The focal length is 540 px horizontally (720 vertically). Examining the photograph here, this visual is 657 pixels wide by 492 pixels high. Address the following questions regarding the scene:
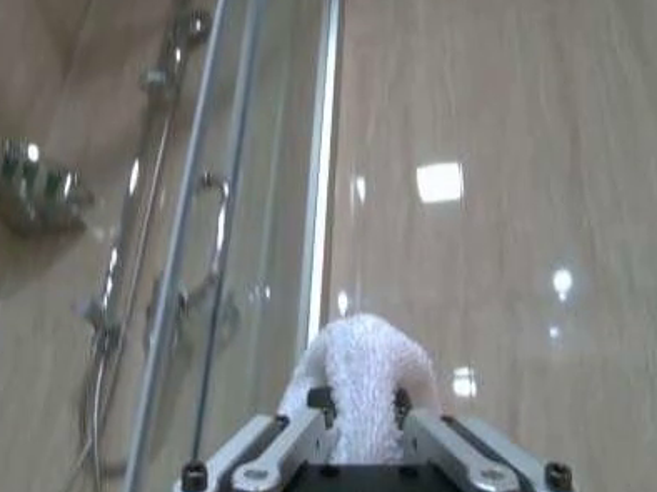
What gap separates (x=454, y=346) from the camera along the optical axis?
0.923 meters

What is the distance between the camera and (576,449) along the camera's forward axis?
813mm

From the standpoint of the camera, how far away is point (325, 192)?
1.080 m

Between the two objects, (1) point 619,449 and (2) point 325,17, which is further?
(2) point 325,17

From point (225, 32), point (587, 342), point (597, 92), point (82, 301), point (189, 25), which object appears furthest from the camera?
point (189, 25)

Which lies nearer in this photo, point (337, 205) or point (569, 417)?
point (569, 417)

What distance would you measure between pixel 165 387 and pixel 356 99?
2.463 ft

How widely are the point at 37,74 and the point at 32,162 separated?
28.3 centimetres

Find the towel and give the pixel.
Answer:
(366, 376)

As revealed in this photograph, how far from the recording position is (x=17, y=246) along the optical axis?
1264 mm

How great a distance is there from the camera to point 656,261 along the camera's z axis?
890 millimetres

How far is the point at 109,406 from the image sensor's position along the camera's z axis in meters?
1.045

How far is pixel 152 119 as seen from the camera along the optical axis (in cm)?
131.4

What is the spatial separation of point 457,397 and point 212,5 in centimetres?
101.1

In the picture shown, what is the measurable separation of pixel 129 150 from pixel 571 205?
0.990 m

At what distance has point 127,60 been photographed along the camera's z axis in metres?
1.439

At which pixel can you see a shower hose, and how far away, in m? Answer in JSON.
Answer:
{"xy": [99, 392], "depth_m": 1.050}

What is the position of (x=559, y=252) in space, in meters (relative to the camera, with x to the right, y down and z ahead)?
(0.402, 0.008, 0.937)

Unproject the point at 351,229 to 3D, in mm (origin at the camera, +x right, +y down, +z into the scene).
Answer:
(42, -26, 1062)
